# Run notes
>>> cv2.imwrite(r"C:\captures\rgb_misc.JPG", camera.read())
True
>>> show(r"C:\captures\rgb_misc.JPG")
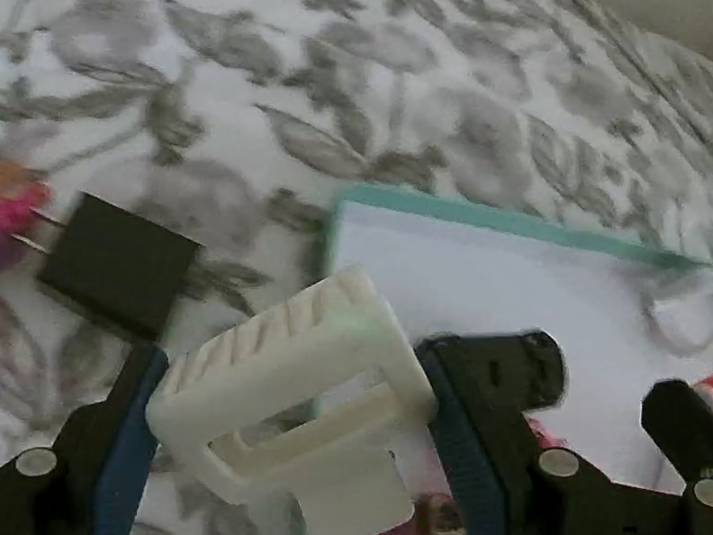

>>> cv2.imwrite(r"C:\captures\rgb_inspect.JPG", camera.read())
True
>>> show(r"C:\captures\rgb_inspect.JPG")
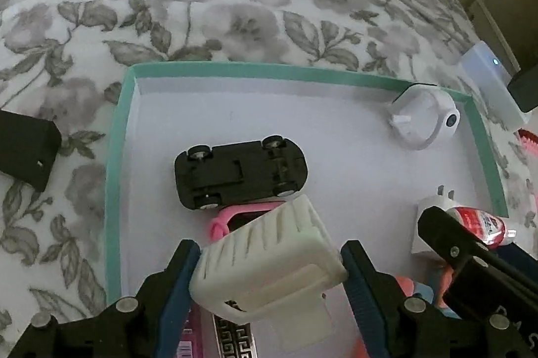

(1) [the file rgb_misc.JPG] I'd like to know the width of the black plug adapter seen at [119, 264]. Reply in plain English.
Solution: 4.7 centimetres wide.
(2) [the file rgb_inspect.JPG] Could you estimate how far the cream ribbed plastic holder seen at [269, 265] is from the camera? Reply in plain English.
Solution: The cream ribbed plastic holder seen at [269, 265] sits about 9.2 centimetres away.
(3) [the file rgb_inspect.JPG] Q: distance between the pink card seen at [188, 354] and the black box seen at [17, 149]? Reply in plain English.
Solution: approx 15.4 centimetres
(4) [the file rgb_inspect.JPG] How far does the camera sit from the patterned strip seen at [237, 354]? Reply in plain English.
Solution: 13.9 centimetres from the camera.
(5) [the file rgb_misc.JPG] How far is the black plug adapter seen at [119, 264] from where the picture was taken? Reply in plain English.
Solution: About 18.4 centimetres.
